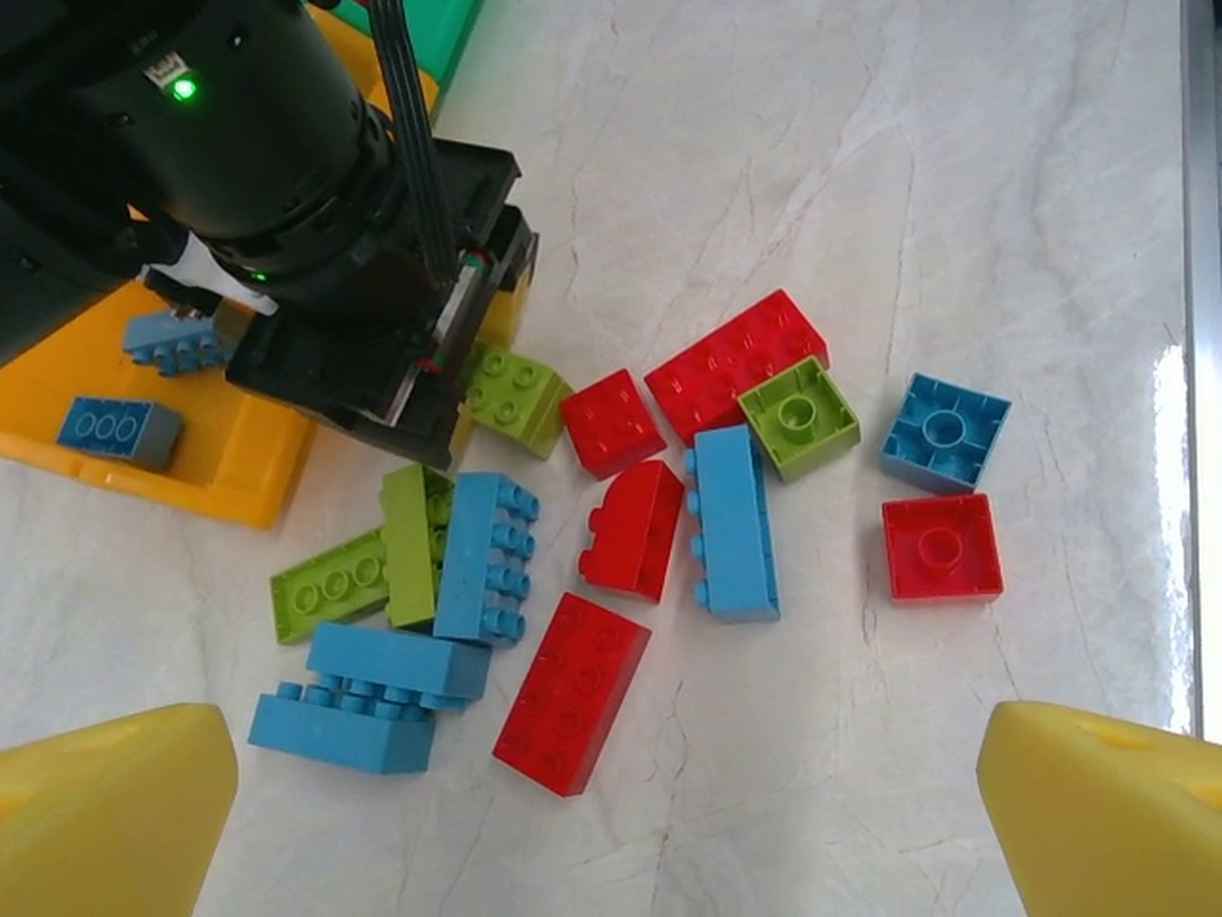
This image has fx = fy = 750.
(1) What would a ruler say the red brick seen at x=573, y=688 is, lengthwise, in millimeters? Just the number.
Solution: 63
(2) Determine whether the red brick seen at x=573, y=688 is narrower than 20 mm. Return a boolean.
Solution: False
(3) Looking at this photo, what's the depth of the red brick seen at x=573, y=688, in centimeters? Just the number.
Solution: 26.4
